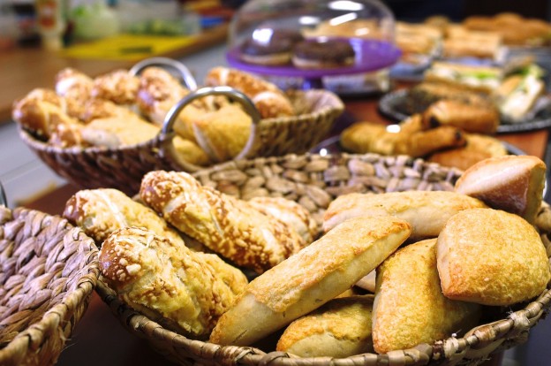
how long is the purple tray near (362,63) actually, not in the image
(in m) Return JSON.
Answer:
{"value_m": 0.29}
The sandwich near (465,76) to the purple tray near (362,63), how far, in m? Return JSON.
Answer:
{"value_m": 0.35}
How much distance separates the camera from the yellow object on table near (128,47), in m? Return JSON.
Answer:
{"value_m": 2.18}
